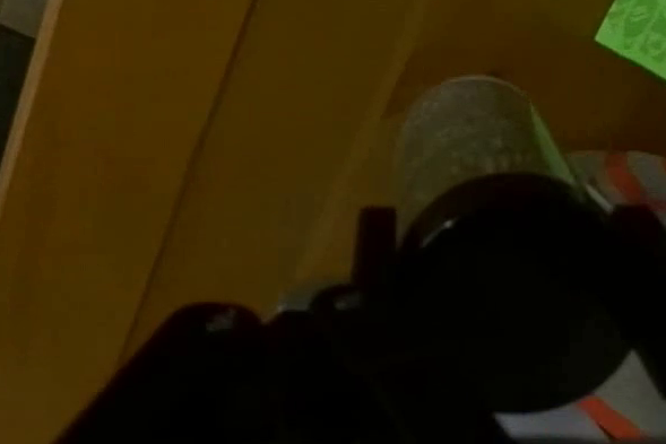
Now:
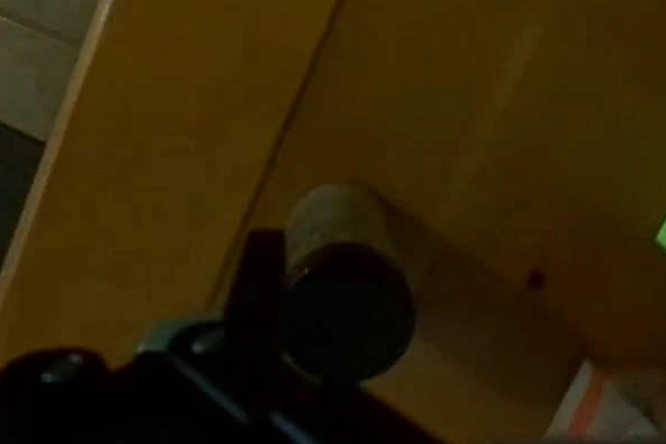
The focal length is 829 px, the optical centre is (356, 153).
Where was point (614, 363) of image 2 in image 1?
[565, 145]
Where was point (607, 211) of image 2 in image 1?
[552, 17]
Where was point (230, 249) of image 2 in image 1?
[223, 65]
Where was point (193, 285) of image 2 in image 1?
[192, 99]
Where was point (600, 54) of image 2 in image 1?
out of view
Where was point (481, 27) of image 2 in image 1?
out of view
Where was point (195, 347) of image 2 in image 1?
on the gripper
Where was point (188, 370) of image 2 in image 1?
on the gripper
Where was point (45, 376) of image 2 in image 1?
on the gripper
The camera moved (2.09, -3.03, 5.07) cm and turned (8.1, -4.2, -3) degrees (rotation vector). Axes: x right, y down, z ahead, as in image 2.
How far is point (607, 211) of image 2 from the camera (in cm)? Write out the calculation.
Match in image 1: (552, 17)
Lens distortion: small
Corrected for the turn = (552, 17) rotated by (-8.1, 4.2, 3) degrees = (619, 146)
Parallax in y = 146 - 211 = -65 px
Pixels from centre = 146 - 153 = -7 px
Depth = (focal length * move down - pixels from centre * move ahead) / parallax = (829 * (-3.03) - (-7) * 5.07) / (-65) = (-2511.87 - (-35.49)) / (-65) = -2476.38 / (-65) = 38.1 cm
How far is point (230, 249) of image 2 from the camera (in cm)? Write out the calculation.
Match in image 1: (223, 65)
Lens distortion: small
Corrected for the turn = (223, 65) rotated by (-8.1, 4.2, 3) degrees = (287, 178)
Parallax in y = 178 - 249 = -71 px
Pixels from centre = 178 - 153 = 25 px
Depth = (focal length * move down - pixels from centre * move ahead) / parallax = (829 * (-3.03) - 25 * 5.07) / (-71) = (-2511.87 - 126.75) / (-71) = -2638.62 / (-71) = 37.2 cm
